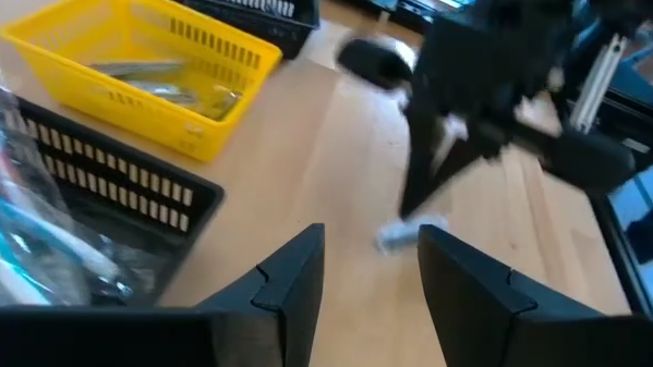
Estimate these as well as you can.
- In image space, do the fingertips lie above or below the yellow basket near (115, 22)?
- Below.
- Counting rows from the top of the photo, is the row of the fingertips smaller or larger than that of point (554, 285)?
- Smaller.
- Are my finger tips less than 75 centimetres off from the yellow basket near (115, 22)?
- Yes.
